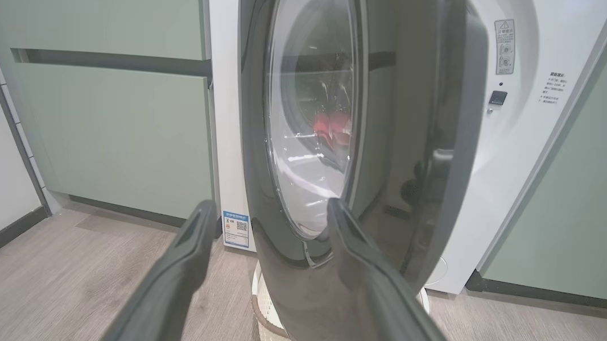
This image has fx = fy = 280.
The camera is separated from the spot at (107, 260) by 73 centimeters.
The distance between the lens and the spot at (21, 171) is 76 centimeters.
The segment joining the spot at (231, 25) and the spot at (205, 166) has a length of 32 centimeters.
